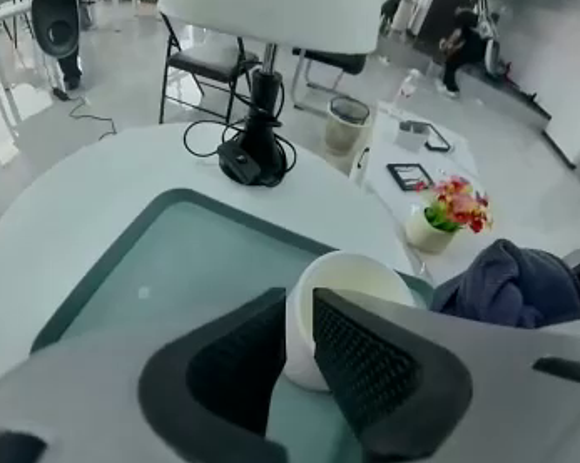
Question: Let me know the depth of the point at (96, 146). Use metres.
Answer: 0.294 metres

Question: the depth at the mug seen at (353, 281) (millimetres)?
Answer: 187 millimetres

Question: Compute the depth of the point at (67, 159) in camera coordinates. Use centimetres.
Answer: 27.0 centimetres

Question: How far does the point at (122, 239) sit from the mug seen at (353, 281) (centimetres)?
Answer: 21.6 centimetres

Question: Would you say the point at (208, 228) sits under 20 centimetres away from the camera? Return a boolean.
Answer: false

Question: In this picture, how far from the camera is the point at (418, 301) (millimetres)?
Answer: 276 millimetres

